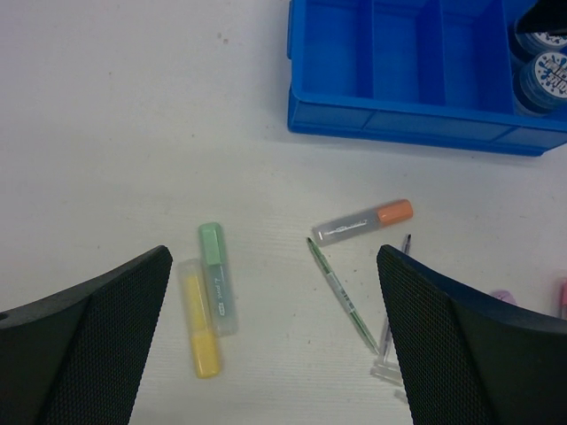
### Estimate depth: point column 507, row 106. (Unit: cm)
39.3 cm

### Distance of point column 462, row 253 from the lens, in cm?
40.8 cm

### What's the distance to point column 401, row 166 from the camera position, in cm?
42.2 cm

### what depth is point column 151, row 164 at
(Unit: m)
0.386 m

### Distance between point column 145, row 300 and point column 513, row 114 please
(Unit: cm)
42.3 cm

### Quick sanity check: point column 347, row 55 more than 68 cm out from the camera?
No

